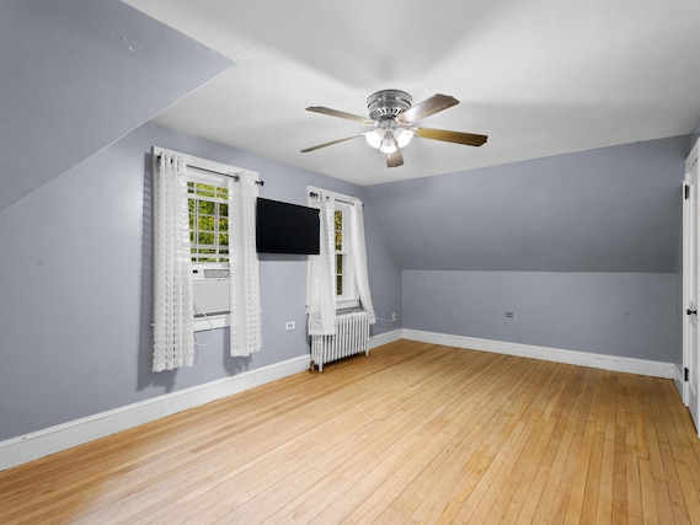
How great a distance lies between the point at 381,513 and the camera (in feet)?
6.35

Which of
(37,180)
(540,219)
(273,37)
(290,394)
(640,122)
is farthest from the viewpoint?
(540,219)

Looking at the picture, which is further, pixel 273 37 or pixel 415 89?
pixel 415 89

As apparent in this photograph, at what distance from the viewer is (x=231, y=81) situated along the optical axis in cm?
238

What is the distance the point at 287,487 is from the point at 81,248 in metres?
2.36

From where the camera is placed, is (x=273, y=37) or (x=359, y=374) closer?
(x=273, y=37)

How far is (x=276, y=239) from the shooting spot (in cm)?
401

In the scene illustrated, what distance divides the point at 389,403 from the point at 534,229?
3.07 meters

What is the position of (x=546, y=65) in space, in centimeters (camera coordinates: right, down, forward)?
(122, -122, 214)

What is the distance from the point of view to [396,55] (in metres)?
2.04

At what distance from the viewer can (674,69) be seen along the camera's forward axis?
2154 mm

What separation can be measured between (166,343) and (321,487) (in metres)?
1.85

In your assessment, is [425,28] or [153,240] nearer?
[425,28]

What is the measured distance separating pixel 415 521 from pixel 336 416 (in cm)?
141

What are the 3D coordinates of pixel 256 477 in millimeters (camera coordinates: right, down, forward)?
(-612, 1412, 2277)

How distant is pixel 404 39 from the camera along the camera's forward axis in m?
1.90

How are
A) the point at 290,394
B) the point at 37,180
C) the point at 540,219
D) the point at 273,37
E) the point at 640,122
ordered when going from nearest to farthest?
the point at 37,180 < the point at 273,37 < the point at 640,122 < the point at 290,394 < the point at 540,219

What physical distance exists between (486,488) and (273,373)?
2.65m

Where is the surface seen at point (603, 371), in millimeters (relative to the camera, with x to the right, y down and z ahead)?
(3329, 1438, 4501)

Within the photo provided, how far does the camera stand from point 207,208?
3641 mm

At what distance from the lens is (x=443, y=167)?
14.3ft

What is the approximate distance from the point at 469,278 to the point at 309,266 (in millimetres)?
2822

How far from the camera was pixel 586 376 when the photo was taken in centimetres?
430
